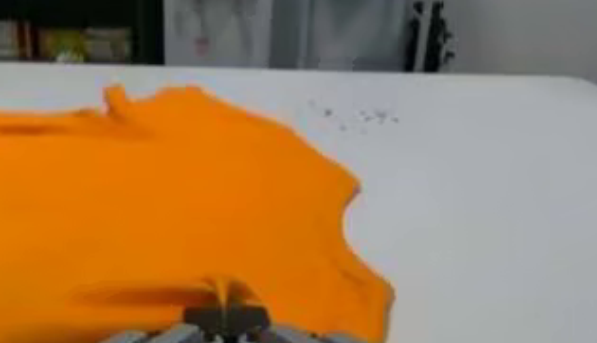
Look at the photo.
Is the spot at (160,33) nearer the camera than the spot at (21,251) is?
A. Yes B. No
B.
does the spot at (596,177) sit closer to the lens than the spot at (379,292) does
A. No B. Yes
A.
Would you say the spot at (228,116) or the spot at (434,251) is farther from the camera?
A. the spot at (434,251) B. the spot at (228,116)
B.
